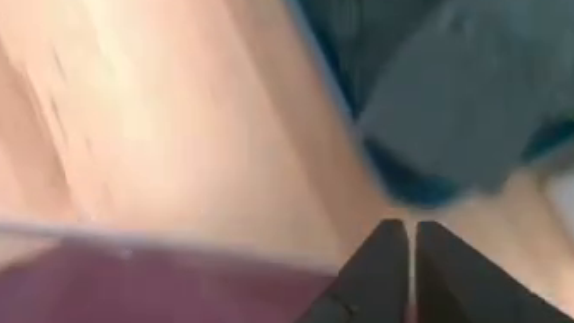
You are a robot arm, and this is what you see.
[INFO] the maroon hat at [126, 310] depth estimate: 11.0 in.
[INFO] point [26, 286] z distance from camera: 11.3 in.
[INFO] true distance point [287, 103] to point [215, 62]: 1.7 in.
